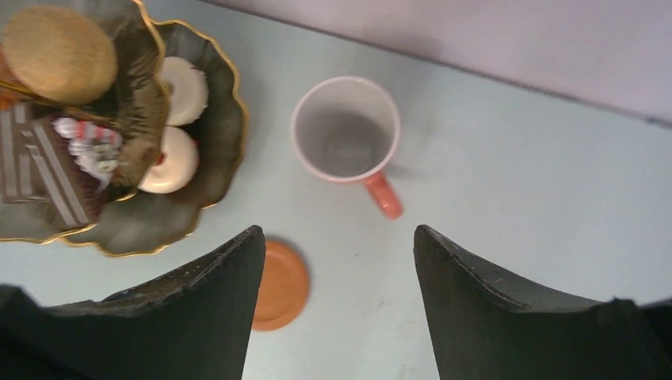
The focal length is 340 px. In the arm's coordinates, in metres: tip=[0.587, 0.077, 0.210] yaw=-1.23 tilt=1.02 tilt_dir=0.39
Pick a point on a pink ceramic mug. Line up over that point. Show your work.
Pink ceramic mug: at (346, 128)
Where the gripper would land: (356, 234)
Error right in the image ≈ -0.008 m
Error up in the image ≈ 0.107 m
Image right, in the arm's axes = (cos(yaw), sin(yaw)) = (cos(-1.23), sin(-1.23)) = (0.334, -0.942)
Image up, in the arm's axes = (-sin(yaw), cos(yaw)) = (0.942, 0.334)
Move = error right × image right + error up × image up = -0.008 × (0.334, -0.942) + 0.107 × (0.942, 0.334) = (0.098, 0.043) m
Target = tip + move = (0.587, 0.077) + (0.098, 0.043) = (0.685, 0.120) m
Distance to move = √(0.098² + 0.043²) = 0.107 m
Lined up before the move (within 0.02 m)? 0.107 ≥ 0.02, so no
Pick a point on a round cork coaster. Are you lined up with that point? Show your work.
Round cork coaster: at (285, 284)
Where the gripper would land: (356, 234)
Error right in the image ≈ -0.072 m
Error up in the image ≈ -0.050 m
Image right, in the arm's axes = (cos(yaw), sin(yaw)) = (cos(-1.23), sin(-1.23)) = (0.334, -0.942)
Image up, in the arm's axes = (-sin(yaw), cos(yaw)) = (0.942, 0.334)
Move = error right × image right + error up × image up = -0.072 × (0.334, -0.942) + (-0.050) × (0.942, 0.334) = (-0.071, 0.051) m
Target = tip + move = (0.587, 0.077) + (-0.071, 0.051) = (0.516, 0.128) m
Distance to move = √((-0.071)² + 0.051²) = 0.087 m
Lined up (within 0.02 m)? 0.087 ≥ 0.02, so no
